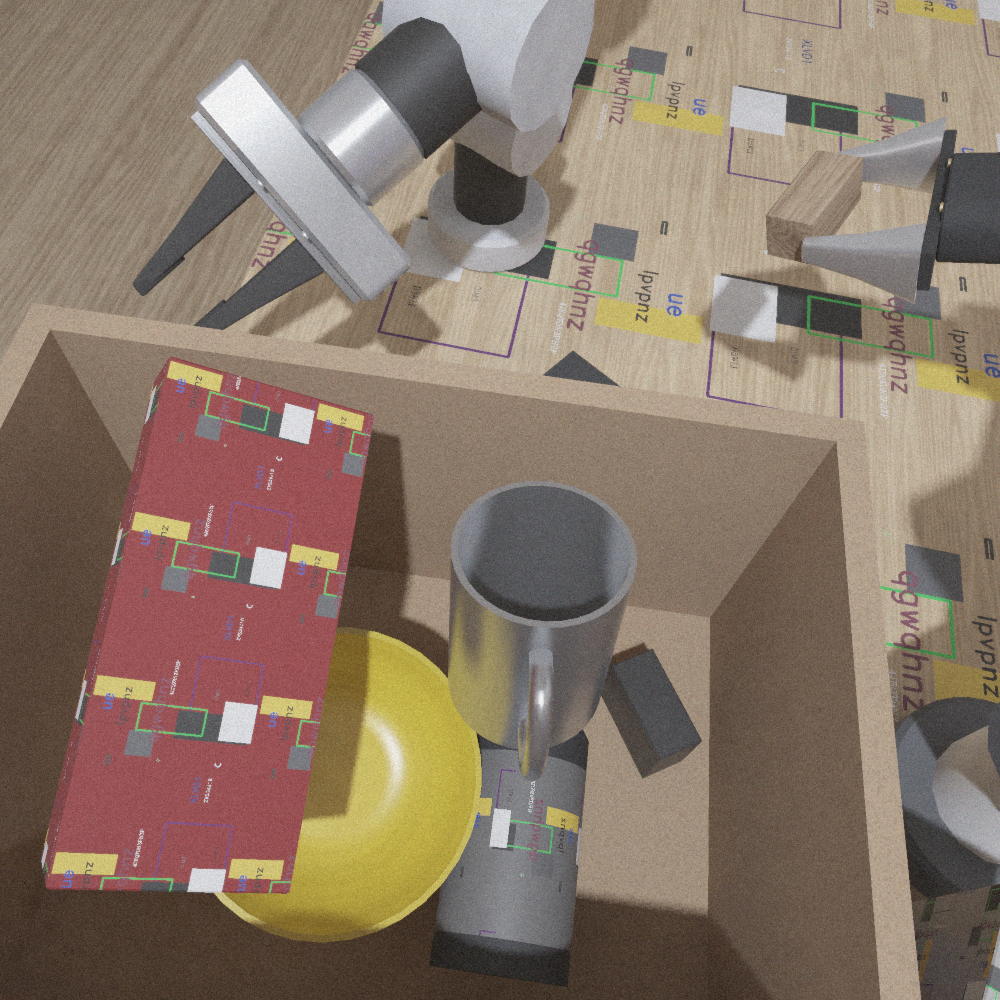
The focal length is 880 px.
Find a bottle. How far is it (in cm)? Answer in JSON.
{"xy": [517, 870], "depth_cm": 41.8}
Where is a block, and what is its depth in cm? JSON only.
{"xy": [814, 203], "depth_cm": 45.3}
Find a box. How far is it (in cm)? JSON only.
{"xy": [211, 642], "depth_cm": 32.7}
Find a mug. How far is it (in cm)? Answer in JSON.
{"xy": [539, 578], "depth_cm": 45.0}
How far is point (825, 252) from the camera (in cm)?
44.4
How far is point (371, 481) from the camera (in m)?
0.498
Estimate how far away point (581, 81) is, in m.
0.883
